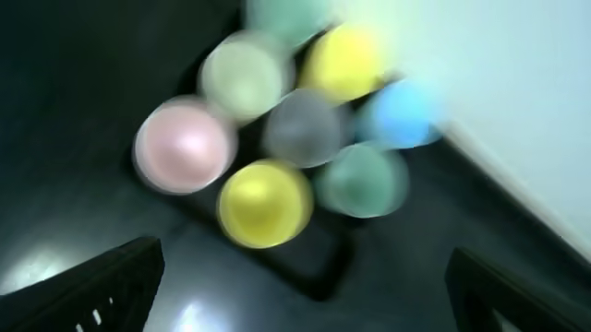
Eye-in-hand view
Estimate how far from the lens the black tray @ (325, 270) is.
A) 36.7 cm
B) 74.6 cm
A) 36.7 cm
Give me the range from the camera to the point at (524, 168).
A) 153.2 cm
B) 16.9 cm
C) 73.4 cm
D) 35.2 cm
D) 35.2 cm
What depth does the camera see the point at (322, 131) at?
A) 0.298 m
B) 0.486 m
A) 0.298 m
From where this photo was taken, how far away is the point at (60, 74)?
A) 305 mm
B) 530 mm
A) 305 mm
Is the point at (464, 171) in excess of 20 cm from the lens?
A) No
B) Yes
B) Yes
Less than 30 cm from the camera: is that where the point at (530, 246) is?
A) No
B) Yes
A) No
